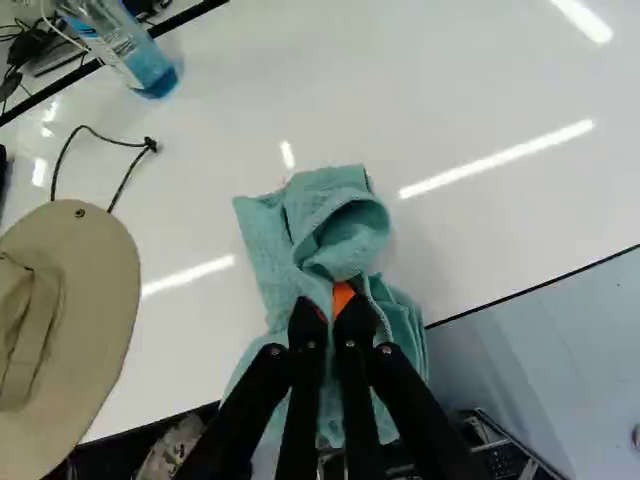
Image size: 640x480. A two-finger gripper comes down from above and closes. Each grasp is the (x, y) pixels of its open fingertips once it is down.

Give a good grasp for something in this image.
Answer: [[126, 168], [164, 138]]

